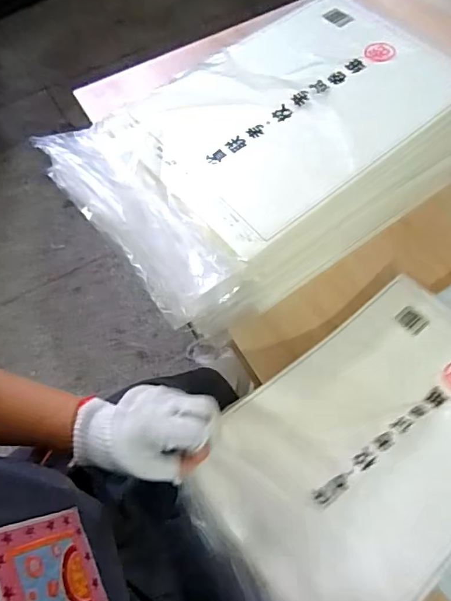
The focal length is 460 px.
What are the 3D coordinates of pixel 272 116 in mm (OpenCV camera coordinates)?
(57, -210, 556)

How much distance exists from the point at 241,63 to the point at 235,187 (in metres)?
0.196

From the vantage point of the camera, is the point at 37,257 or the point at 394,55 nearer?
the point at 394,55

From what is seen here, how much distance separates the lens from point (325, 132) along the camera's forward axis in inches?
21.25

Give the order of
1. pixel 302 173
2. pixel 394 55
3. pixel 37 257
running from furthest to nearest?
pixel 37 257
pixel 394 55
pixel 302 173

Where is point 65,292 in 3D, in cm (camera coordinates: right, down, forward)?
(-57.0, -1.9, 171.4)

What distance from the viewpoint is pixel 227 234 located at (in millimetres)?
485

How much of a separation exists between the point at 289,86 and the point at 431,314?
0.326 m

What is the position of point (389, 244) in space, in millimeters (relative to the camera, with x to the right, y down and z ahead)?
(233, -76, 648)

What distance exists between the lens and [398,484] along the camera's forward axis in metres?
0.473

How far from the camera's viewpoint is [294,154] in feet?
1.736

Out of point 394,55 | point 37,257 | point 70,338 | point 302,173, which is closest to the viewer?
point 302,173

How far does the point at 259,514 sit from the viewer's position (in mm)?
424

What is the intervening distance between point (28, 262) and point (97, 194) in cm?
145.0

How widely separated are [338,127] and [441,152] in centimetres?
16.2

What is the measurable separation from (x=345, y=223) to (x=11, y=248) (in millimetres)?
1608

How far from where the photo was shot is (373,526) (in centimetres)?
44.5

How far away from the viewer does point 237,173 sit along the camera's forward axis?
1.730 feet

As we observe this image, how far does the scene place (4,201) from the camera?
1.973 metres

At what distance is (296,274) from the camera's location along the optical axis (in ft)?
1.991

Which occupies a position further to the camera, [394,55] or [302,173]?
[394,55]

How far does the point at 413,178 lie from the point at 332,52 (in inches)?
7.35

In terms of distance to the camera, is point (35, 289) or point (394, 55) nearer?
point (394, 55)
